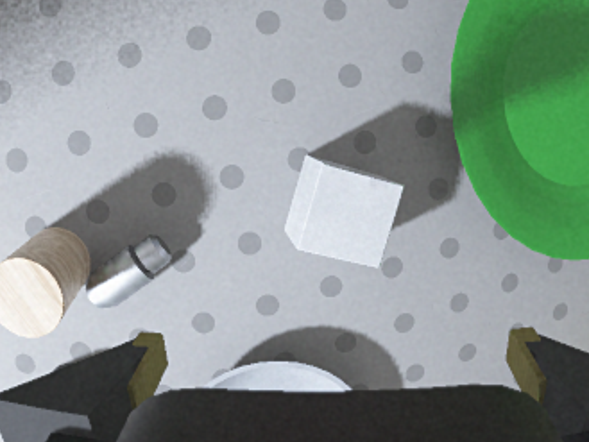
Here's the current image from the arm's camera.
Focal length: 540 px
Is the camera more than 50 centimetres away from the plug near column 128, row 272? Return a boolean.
false
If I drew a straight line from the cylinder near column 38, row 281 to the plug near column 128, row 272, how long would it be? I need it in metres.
Roughly 0.048 metres.
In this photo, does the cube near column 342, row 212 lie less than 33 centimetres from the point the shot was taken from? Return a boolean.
true
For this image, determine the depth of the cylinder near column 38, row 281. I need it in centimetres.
About 19.6 centimetres from the camera.
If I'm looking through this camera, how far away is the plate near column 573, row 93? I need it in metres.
0.273 metres.
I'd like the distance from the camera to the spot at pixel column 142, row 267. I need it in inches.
I'd say 9.5 inches.
